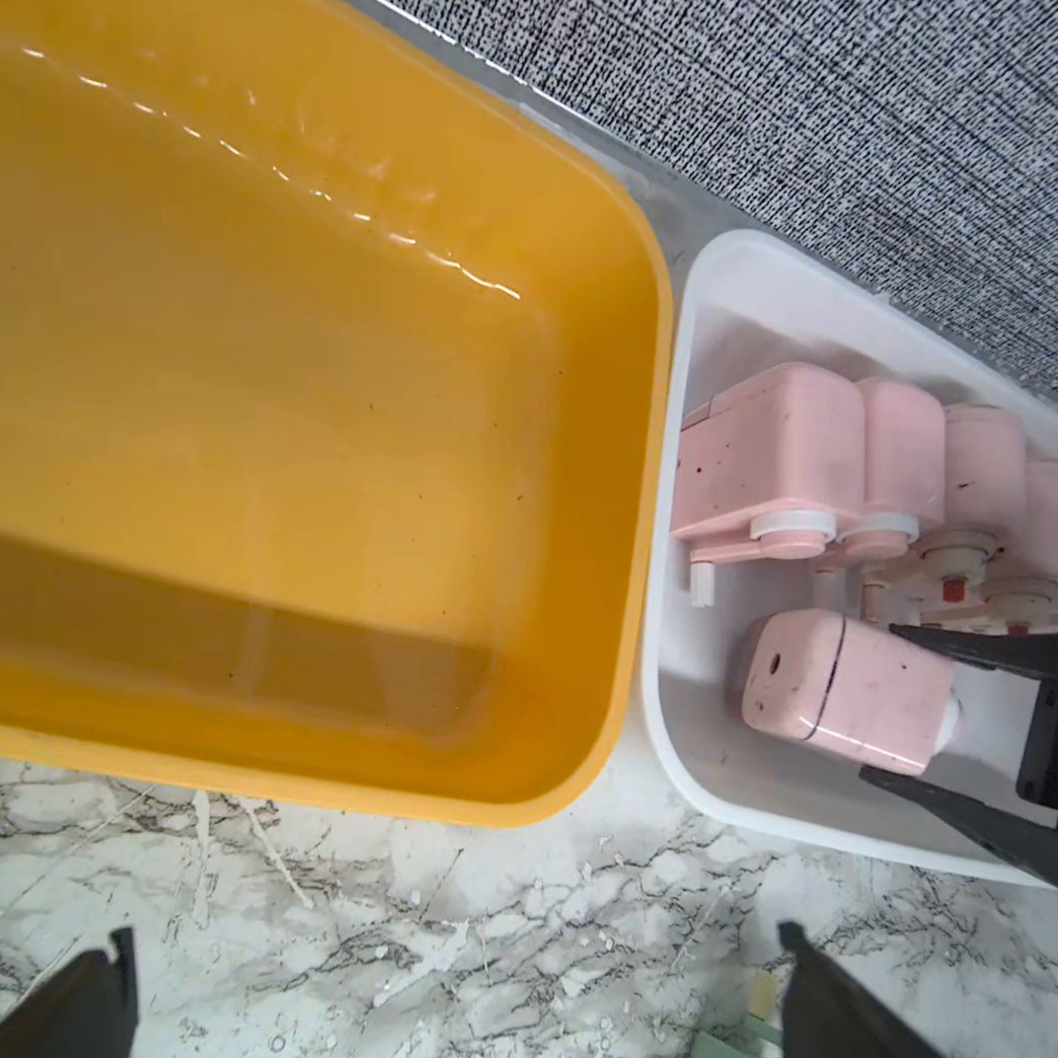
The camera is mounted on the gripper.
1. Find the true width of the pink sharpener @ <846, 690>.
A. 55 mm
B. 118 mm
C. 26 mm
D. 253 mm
A. 55 mm
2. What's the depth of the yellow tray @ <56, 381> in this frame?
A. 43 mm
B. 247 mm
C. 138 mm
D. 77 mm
B. 247 mm
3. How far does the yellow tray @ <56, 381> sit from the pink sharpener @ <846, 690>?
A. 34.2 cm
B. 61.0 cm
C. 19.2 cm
A. 34.2 cm
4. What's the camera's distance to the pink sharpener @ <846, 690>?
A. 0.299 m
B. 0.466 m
A. 0.299 m
